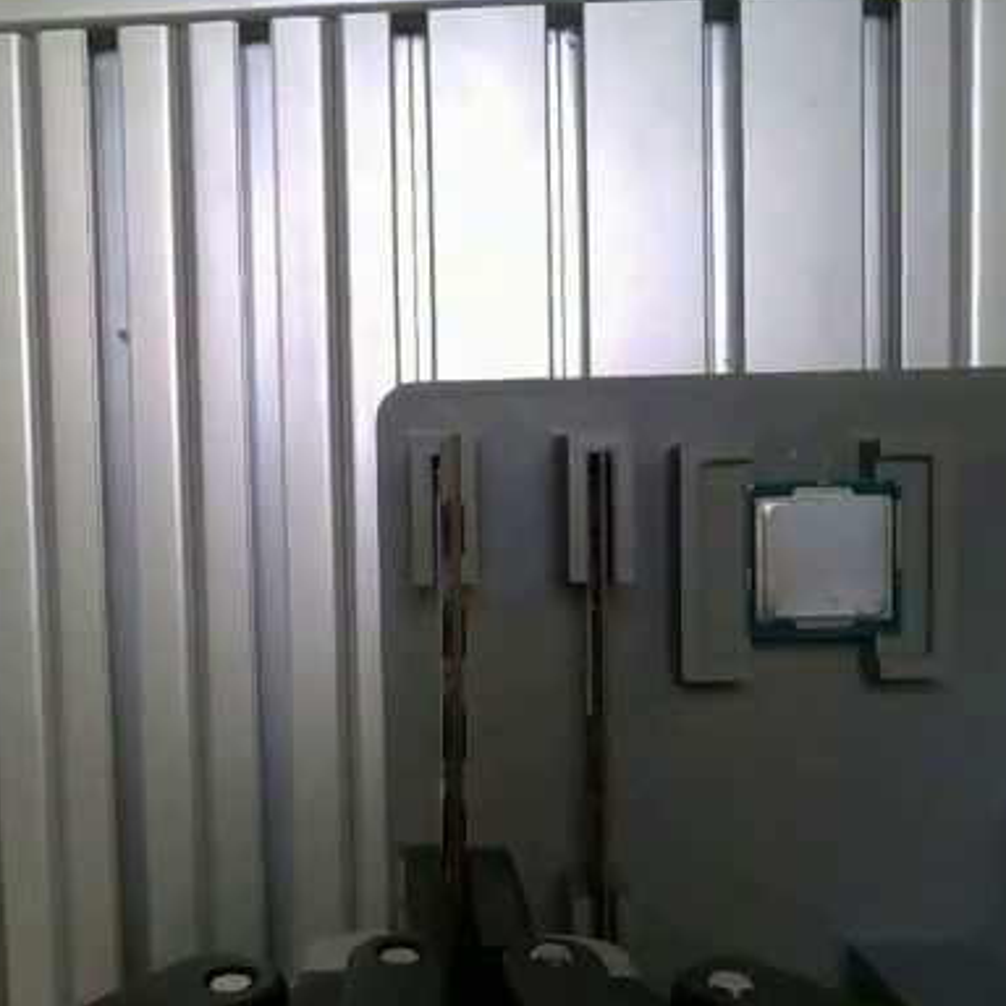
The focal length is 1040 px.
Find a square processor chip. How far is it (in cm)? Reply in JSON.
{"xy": [823, 535], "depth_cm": 24.3}
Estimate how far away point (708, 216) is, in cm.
25.8
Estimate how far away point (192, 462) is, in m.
0.268
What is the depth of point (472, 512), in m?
0.254
